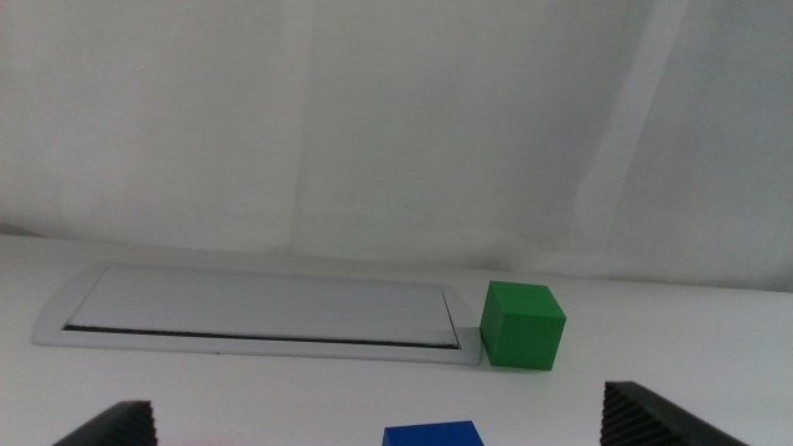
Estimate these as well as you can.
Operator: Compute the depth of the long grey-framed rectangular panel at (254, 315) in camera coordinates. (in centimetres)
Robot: It's roughly 45.6 centimetres from the lens.
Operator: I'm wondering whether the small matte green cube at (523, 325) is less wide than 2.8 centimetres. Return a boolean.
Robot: False
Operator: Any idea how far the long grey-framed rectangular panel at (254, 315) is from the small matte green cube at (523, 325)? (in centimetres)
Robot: The distance is about 21.3 centimetres.
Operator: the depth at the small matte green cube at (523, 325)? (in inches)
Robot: That's 16.8 inches.
